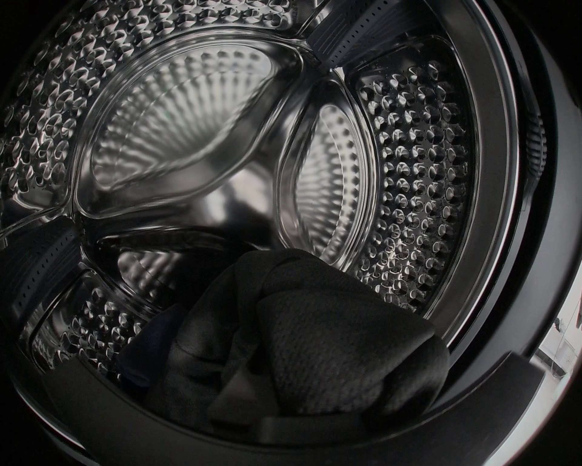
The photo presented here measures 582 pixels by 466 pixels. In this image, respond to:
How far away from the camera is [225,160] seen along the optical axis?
0.17 metres

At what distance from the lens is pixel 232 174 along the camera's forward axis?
0.588 ft

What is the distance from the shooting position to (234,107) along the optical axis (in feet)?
0.54

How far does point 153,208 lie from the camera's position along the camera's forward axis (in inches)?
6.07

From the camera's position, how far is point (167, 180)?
0.509 ft

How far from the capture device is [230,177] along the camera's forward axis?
178 mm

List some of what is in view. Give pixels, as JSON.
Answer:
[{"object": "dimpled steel drum", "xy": [418, 151]}]

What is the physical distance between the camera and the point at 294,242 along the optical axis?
0.24 m
